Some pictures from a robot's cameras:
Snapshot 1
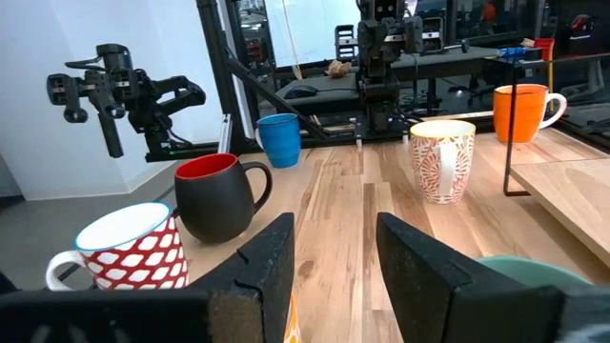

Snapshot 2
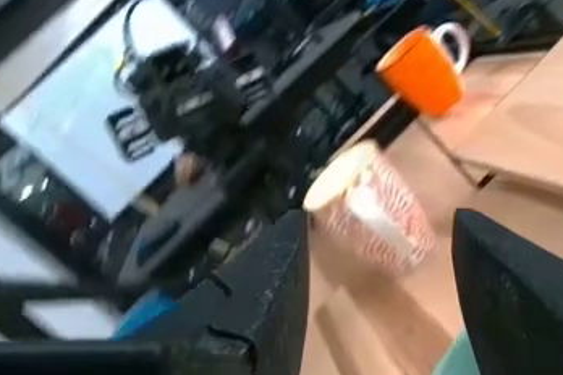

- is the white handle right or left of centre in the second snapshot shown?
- Right
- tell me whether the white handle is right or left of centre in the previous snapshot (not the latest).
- Left
